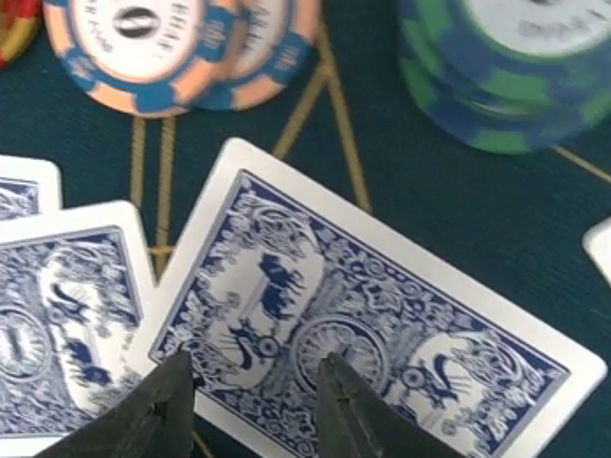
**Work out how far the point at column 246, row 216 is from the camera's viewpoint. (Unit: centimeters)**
around 14.8cm

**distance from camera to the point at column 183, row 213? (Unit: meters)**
around 0.152m

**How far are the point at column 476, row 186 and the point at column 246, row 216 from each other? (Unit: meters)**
around 0.048m

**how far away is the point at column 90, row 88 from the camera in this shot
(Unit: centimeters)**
around 13.8cm

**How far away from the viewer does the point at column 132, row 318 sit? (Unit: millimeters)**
around 161mm

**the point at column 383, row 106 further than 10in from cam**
no

